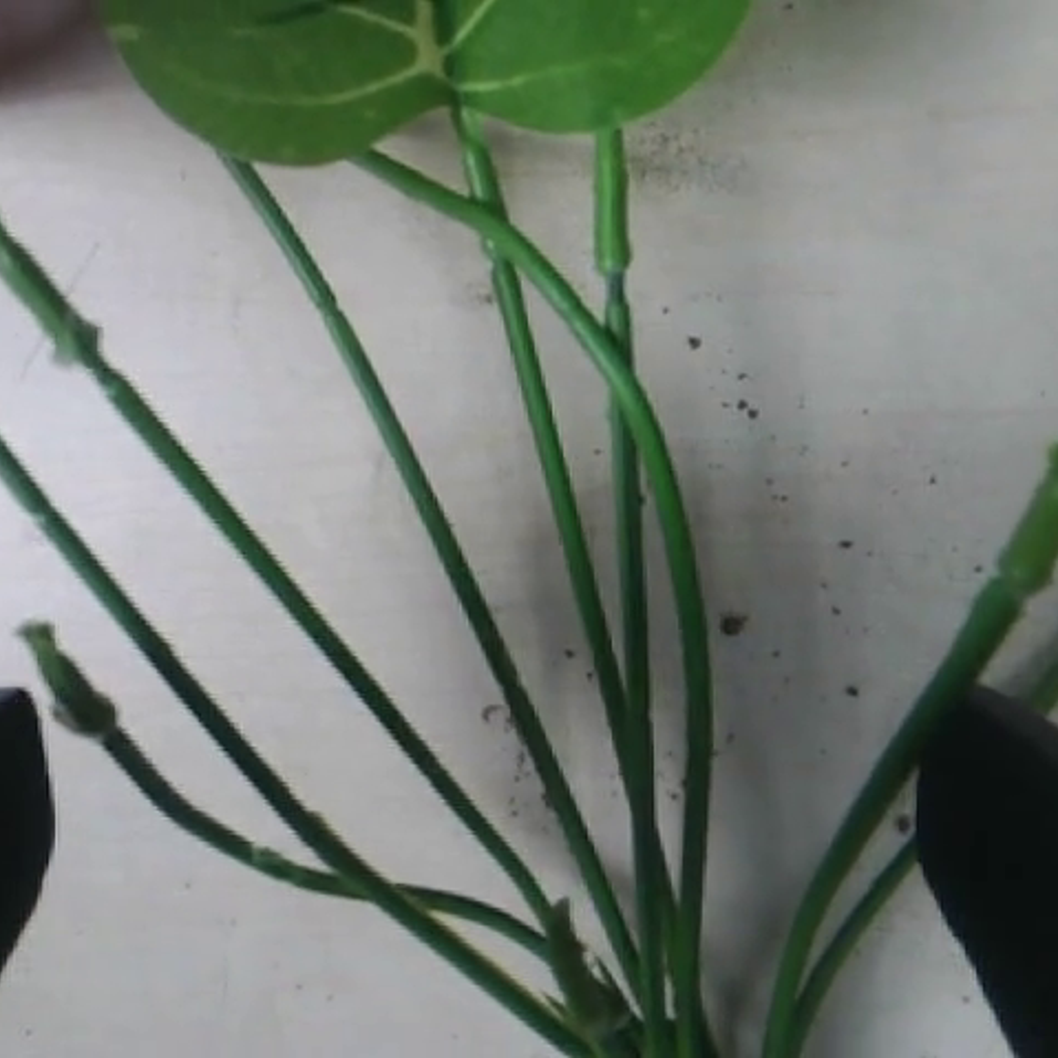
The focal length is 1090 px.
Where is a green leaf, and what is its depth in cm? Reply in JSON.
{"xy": [286, 80], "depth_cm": 11.4}
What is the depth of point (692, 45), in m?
0.110
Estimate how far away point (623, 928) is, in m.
0.173
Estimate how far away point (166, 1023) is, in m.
0.196
